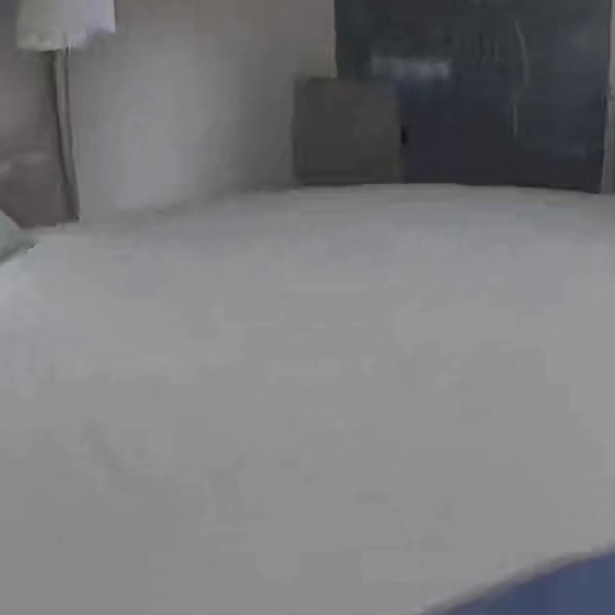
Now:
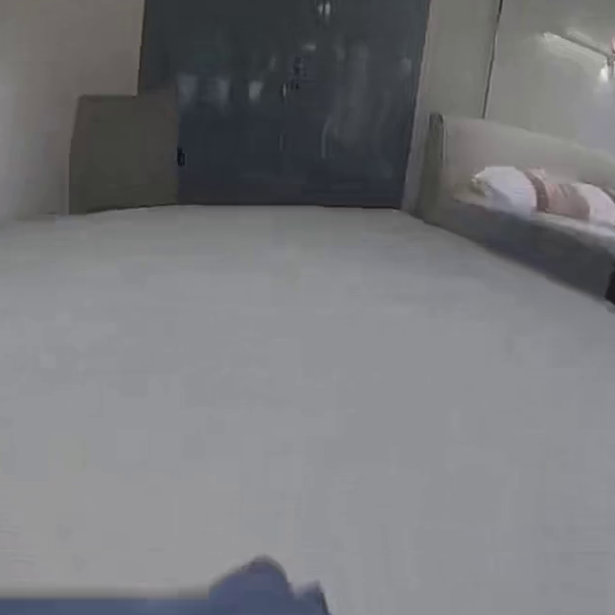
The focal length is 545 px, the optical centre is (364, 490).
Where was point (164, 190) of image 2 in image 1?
[388, 166]
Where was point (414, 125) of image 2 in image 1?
[608, 106]
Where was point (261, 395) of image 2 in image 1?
out of view
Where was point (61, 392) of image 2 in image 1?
[527, 352]
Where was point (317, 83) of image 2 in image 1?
[511, 64]
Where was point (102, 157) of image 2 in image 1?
[323, 135]
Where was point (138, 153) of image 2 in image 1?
[360, 133]
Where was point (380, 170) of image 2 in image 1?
[576, 150]
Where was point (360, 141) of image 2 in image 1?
[555, 121]
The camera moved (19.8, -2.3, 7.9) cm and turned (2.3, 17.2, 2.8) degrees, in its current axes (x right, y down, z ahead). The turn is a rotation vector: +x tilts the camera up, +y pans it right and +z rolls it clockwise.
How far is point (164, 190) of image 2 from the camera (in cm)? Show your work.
In image 1: (388, 166)
Lens distortion: too large to triangulate
Estimated depth ≈ 155.8 cm
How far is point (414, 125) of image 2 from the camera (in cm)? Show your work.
In image 1: (608, 106)
Lens distortion: too large to triangulate
Estimated depth ≈ 255.1 cm
